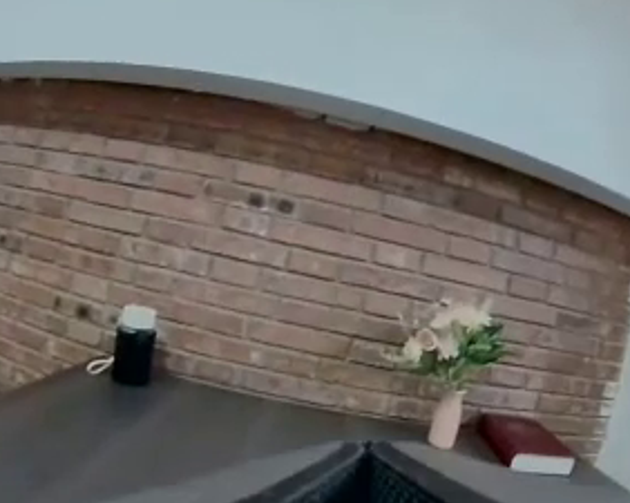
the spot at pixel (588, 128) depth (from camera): 64.8 centimeters.
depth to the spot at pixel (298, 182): 79.8 centimeters.
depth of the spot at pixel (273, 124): 80.9 centimeters.
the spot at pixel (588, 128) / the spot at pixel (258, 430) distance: 101.7 centimeters.
